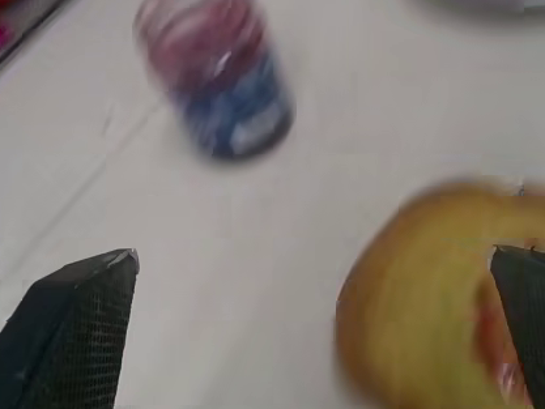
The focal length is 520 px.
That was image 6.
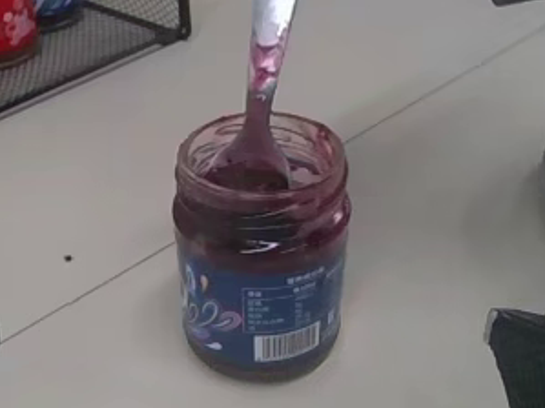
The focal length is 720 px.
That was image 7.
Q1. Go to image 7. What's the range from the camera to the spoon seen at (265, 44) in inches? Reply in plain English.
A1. Looking through the camera, the spoon seen at (265, 44) is about 9.1in away.

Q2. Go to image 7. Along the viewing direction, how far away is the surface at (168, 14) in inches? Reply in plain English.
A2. The distance between the lens and the surface at (168, 14) is 21.3in.

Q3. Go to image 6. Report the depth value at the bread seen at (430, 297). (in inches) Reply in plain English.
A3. In camera coordinates, the bread seen at (430, 297) has a depth of 7.4in.

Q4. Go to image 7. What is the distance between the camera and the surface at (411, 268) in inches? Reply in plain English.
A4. The distance from the camera to the surface at (411, 268) comes out to 12.2in.

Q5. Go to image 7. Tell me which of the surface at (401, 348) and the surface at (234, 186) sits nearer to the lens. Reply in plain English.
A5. In the depth comparison of the surface at (401, 348) and the surface at (234, 186), the closer one is the surface at (234, 186).

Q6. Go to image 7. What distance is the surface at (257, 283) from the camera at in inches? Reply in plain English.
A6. In camera coordinates, the surface at (257, 283) has a depth of 9.1in.

